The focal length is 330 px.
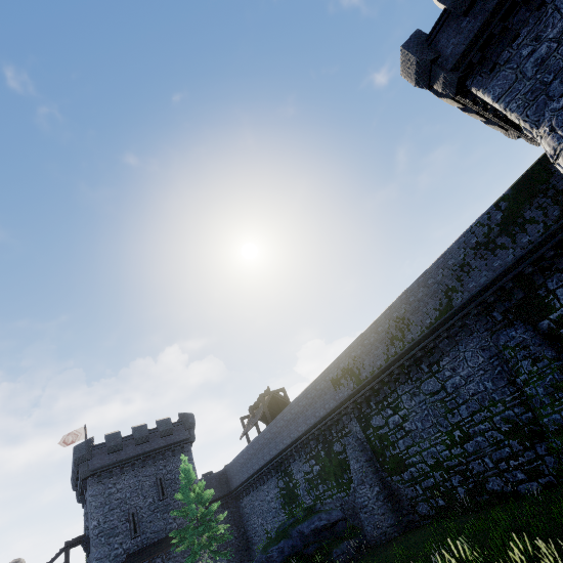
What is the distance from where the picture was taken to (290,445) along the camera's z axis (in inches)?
1122

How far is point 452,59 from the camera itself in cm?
1236

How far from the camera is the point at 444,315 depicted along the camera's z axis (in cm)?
1631

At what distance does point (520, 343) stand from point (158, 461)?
120ft

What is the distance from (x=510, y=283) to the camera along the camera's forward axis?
13.9 metres

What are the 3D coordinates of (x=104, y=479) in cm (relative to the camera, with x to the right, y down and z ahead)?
(-1709, 1931, 3359)

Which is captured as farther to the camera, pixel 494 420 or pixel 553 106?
pixel 494 420

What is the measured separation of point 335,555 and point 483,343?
48.1 ft

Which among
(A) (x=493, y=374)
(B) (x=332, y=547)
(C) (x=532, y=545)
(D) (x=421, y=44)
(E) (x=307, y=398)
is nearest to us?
(C) (x=532, y=545)

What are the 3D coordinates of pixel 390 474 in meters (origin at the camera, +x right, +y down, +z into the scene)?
(6.81, 11.92, 20.25)

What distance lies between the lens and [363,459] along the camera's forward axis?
2138 centimetres

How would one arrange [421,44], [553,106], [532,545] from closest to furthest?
[532,545] < [553,106] < [421,44]

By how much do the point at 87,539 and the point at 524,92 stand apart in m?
46.0

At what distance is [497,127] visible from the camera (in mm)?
17755

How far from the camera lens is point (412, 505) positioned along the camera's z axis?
1904cm

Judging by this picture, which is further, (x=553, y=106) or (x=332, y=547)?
(x=332, y=547)

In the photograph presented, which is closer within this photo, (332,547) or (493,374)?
(493,374)

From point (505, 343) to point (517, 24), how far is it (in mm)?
12252

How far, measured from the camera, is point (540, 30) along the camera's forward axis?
33.9 feet

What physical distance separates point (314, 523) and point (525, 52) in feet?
85.1

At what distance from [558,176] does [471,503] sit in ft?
51.6

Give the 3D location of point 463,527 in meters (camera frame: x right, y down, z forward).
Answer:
(7.78, 10.47, 13.82)

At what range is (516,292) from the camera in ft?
45.6
